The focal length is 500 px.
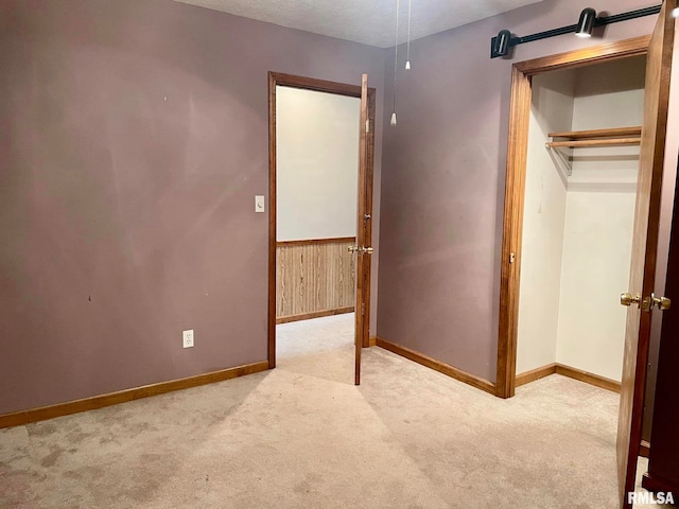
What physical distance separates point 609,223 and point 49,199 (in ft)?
11.3

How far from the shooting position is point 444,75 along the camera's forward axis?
3.52 metres

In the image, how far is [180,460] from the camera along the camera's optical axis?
2.45 m

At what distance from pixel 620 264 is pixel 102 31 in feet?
11.4

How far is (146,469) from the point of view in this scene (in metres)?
2.38

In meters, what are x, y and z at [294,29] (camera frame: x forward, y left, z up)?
(3.48, 0.31, 1.56)

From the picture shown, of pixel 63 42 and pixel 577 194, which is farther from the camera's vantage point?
pixel 577 194

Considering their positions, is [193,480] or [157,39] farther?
[157,39]

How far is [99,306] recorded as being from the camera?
2.96 meters

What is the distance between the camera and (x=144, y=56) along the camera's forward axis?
2.95m

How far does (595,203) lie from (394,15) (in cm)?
184

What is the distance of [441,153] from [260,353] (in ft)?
6.37

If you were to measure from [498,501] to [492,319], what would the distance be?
1.34 m

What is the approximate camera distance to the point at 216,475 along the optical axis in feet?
7.65

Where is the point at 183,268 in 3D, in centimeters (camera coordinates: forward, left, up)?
(324, 101, -9)

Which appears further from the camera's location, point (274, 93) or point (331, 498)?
point (274, 93)

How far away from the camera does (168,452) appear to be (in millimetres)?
2525

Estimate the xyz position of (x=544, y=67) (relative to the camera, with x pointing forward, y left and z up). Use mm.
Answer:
(2914, -1190, 1086)

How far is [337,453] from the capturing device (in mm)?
2545

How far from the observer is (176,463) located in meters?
2.42

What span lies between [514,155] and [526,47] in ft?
2.09

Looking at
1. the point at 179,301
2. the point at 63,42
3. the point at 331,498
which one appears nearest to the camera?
the point at 331,498

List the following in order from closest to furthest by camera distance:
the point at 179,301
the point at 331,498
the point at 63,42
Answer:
the point at 331,498, the point at 63,42, the point at 179,301
